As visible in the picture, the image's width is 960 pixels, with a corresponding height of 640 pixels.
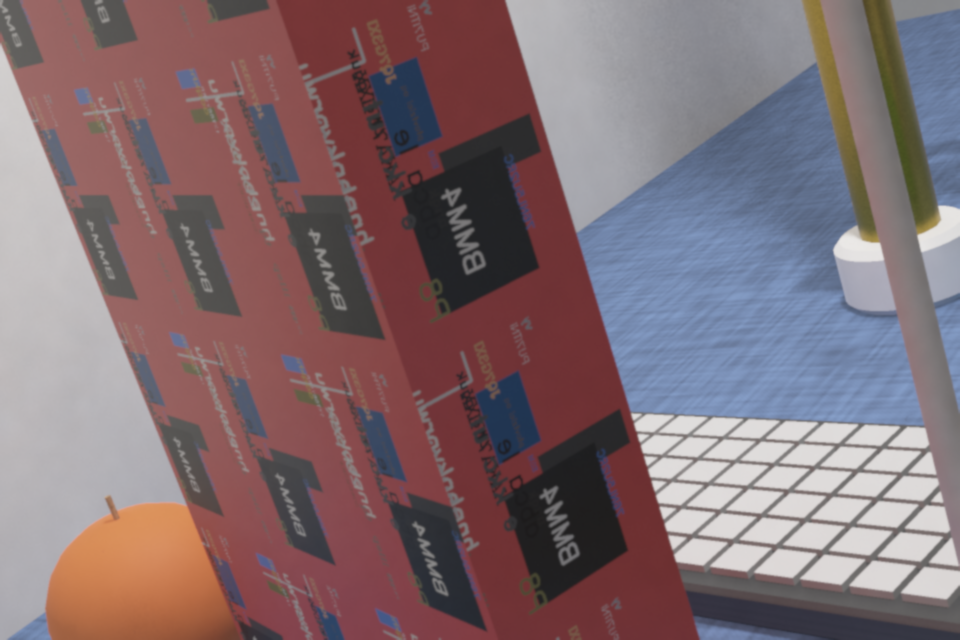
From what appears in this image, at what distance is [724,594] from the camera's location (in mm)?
520

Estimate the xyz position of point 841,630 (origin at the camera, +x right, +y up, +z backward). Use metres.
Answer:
(0.118, -0.101, -0.488)

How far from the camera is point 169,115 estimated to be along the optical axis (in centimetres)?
38.2

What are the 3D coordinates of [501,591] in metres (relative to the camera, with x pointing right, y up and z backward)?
(0.005, -0.064, -0.353)

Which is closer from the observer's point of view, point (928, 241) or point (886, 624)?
point (886, 624)

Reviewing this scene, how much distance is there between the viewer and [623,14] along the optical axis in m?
1.18

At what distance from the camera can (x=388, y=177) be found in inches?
12.94

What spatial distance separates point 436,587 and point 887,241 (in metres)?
0.15

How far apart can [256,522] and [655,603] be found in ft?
0.46

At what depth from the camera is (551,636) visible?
14.27 inches

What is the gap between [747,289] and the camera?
2.831ft

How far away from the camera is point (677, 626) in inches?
15.16

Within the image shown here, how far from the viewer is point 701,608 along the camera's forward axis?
0.53 metres

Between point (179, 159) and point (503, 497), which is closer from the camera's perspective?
point (503, 497)

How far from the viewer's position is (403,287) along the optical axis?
333 millimetres

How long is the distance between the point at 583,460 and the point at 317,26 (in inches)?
4.83

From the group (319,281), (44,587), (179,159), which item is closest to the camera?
(319,281)

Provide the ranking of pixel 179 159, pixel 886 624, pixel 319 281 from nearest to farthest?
1. pixel 319 281
2. pixel 179 159
3. pixel 886 624

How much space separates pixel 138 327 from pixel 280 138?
158mm

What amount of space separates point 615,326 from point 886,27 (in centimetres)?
24.0

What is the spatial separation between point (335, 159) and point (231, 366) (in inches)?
4.63

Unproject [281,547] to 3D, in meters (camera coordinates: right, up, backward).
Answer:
(-0.060, -0.069, -0.451)

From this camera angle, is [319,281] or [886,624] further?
[886,624]
